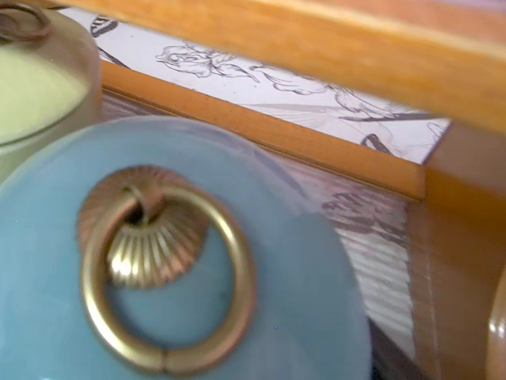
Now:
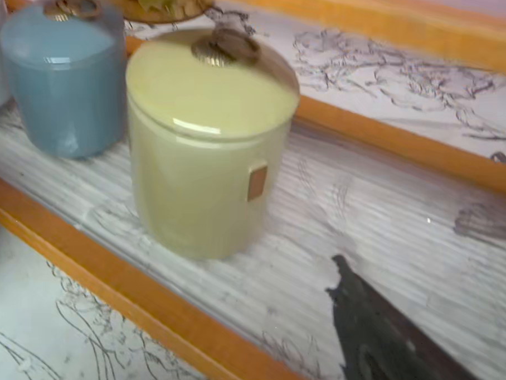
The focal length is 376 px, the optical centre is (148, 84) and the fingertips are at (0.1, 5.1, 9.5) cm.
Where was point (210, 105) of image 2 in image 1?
out of view
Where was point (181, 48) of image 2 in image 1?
out of view
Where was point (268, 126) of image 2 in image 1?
[27, 128]
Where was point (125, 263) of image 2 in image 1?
out of view
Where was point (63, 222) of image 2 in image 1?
out of view
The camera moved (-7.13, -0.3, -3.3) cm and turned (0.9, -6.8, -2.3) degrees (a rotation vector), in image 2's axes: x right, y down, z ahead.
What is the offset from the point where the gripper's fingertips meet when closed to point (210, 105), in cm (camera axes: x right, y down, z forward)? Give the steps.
In image 1: out of view, so can't triangulate
Depth by eye ≈ 15.7 cm
Right of the camera = (x - centre x) · depth / focal length = (210 - 148) · 15.7 / 376 = 2.6 cm
Down from the camera = (y - centre y) · depth / focal length = (105 - 84) · 15.7 / 376 = 0.9 cm
From the fingertips = (right, down, depth) - fingertips = (2.6, 0.9, 15.7) - (0.1, 5.1, 9.5) = (2.5, -4.2, 6.2) cm
Between the fingers? no
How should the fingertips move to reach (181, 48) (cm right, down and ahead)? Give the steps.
In image 1: out of view, so can't triangulate
Depth by eye ≈ 17.4 cm
Right of the camera = (x - centre x) · depth / focal length = (181 - 148) · 17.4 / 376 = 1.5 cm
Down from the camera = (y - centre y) · depth / focal length = (48 - 84) · 17.4 / 376 = -1.7 cm
From the fingertips = (right, down, depth) - fingertips = (1.5, -1.7, 17.4) - (0.1, 5.1, 9.5) = (1.4, -6.8, 7.9) cm
Between the fingers? no
